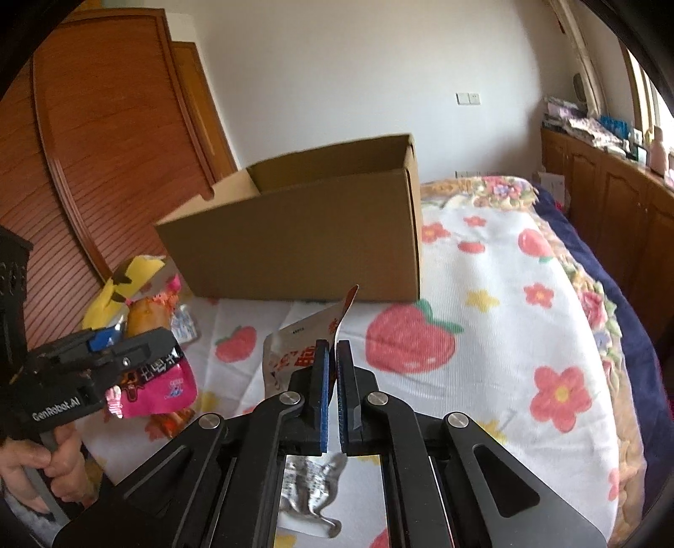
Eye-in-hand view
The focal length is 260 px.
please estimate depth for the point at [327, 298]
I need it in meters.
The camera is 0.259 meters from the point at [327, 298].
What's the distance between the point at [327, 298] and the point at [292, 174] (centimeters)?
Around 26.4 centimeters.
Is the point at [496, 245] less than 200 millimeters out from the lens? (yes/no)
no
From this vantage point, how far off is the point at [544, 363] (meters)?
Looks like 0.137 meters.
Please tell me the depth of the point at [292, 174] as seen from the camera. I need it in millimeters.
421 millimeters.
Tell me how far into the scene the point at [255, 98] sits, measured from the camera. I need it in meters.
Its depth is about 1.646 meters.
